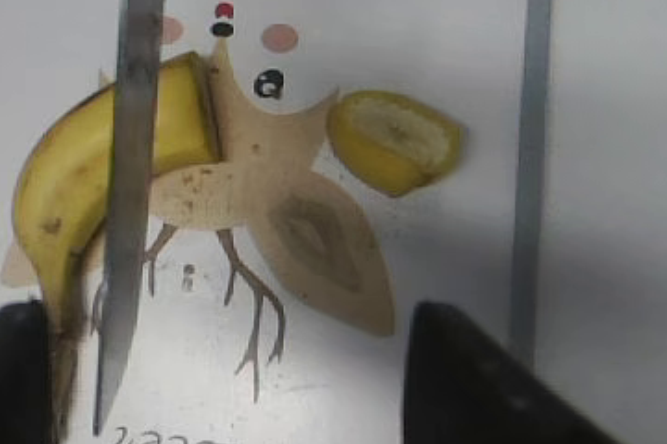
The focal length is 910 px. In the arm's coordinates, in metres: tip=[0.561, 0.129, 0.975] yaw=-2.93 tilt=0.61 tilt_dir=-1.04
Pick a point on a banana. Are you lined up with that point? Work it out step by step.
Banana: at (399, 147)
Spot straight below the gripper: (342, 350)
Gap right in the picture ≈ 0.021 m
Gap up in the picture ≈ 0.065 m
Picture right, in the arm's axes = (cos(yaw), sin(yaw)) = (cos(-2.93), sin(-2.93)) = (-0.978, -0.210)
Picture up, in the arm's axes = (-sin(yaw), cos(yaw)) = (0.210, -0.978)
Move = gap right × picture right + gap up × picture up = 0.021 × (-0.978, -0.210) + 0.065 × (0.210, -0.978) = (-0.007, -0.068) m
New position = tip + move = (0.561, 0.129) + (-0.007, -0.068) = (0.554, 0.061) m
Length of the move = √((-0.007)² + (-0.068)²) = 0.068 m
Lined up (within 0.02 m)? 0.068 ≥ 0.02, so no
